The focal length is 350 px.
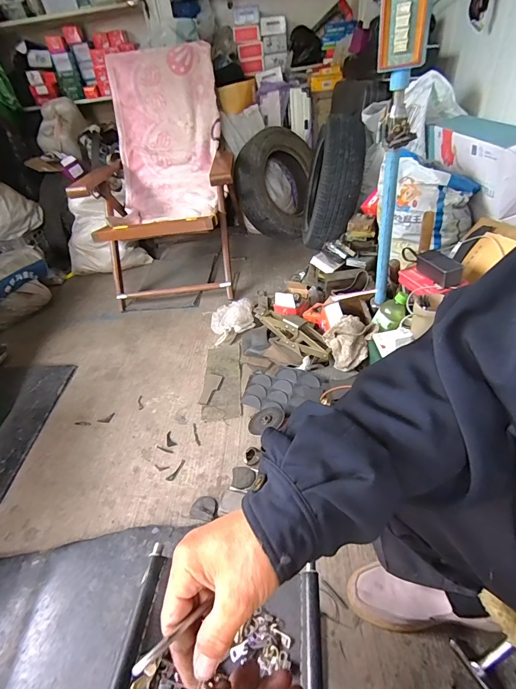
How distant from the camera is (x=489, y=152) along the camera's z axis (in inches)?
38.35

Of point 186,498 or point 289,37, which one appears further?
point 289,37

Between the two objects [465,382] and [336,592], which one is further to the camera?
[336,592]

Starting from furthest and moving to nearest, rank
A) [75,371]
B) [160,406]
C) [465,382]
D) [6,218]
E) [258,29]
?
[258,29] → [6,218] → [75,371] → [160,406] → [465,382]

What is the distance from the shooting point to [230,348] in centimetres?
119.5

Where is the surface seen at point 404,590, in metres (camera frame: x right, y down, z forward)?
(0.234, 0.392, 0.556)

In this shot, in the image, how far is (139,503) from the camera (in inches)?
31.34

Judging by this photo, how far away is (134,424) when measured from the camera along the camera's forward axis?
0.98 m

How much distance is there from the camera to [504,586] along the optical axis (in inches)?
12.72

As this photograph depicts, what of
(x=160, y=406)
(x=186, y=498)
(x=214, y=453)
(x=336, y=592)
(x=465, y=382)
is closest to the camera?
(x=465, y=382)

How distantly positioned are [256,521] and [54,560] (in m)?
0.69

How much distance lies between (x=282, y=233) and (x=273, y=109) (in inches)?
22.17

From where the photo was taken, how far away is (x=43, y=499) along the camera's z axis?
825 millimetres

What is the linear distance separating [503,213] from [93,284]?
1616 millimetres

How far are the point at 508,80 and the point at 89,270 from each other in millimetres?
1752

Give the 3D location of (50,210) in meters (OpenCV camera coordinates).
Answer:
(-0.956, -0.617, 1.602)

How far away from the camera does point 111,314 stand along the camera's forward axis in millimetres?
1429

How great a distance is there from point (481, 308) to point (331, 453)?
6.52 inches

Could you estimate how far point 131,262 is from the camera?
1694mm

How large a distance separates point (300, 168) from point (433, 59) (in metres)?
0.68

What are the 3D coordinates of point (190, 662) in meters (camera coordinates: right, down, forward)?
(-0.047, 0.224, 0.246)

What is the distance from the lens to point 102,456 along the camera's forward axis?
907 mm

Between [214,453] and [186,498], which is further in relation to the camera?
[214,453]
